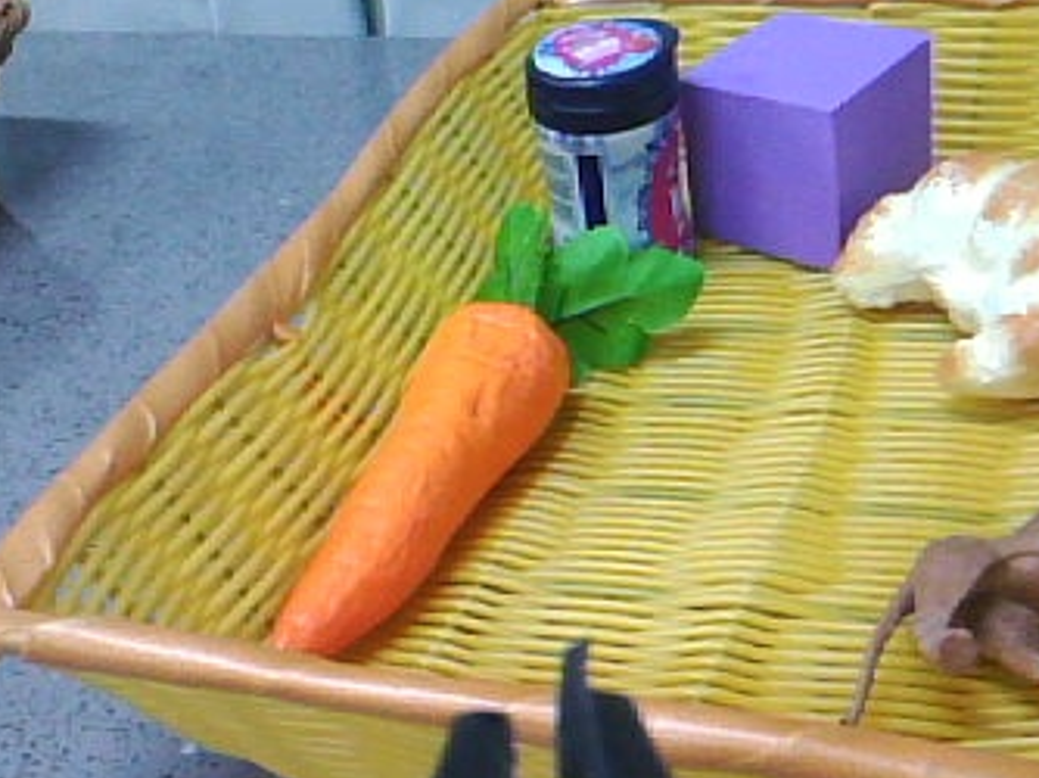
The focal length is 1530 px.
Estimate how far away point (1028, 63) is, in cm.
55.0
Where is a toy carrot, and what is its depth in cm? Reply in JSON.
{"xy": [567, 312], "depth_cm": 46.3}
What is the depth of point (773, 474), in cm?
42.1
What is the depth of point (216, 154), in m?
0.658
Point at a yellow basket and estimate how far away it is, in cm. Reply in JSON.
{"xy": [726, 502], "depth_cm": 41.1}
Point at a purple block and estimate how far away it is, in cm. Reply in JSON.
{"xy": [801, 113], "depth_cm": 48.0}
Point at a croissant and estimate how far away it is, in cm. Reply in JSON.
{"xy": [1037, 250], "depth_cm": 43.2}
